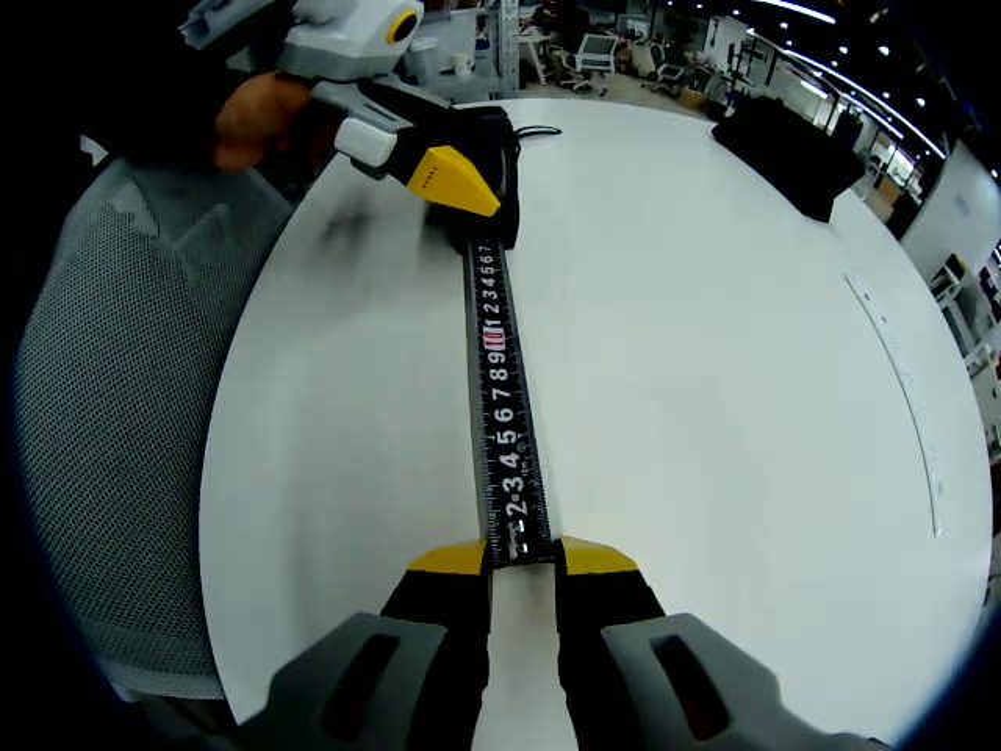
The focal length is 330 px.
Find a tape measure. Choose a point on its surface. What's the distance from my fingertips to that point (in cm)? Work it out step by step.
Where the fingertips would meet: pixel (523, 536), depth ≈ 12.5 cm
Tape measure: pixel (512, 493), depth ≈ 12.2 cm
Forward = object depth − fingertip depth = 12.2 − 12.5 = -0.3 cm
Right of the fingertips ≈ -0.4 cm
Down from the fingertips ≈ -2.0 cm
Straight-line distance = √(forward² + right² + down²) = √((-0.3)² + (-0.4)² + (-2.0)²) = 2.1 cm
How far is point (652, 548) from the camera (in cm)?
12.1
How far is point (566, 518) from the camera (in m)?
0.129
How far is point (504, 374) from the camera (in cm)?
14.9
